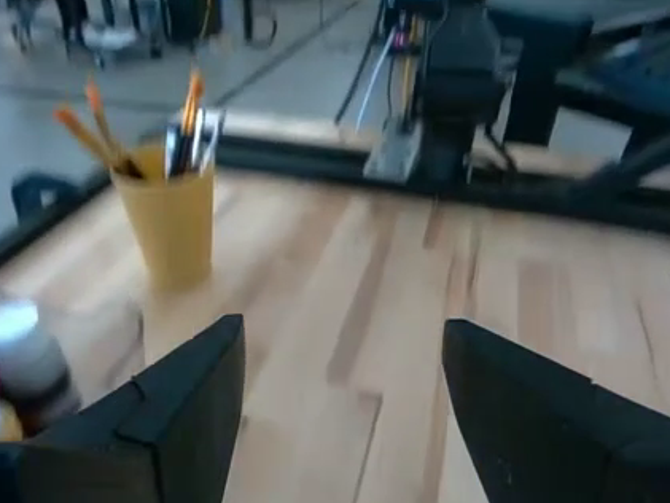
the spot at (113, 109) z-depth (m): 3.010
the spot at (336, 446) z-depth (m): 0.321
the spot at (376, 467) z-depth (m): 0.311
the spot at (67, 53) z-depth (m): 3.951
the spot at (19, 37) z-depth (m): 3.875
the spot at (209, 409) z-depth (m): 0.078
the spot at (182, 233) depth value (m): 0.409
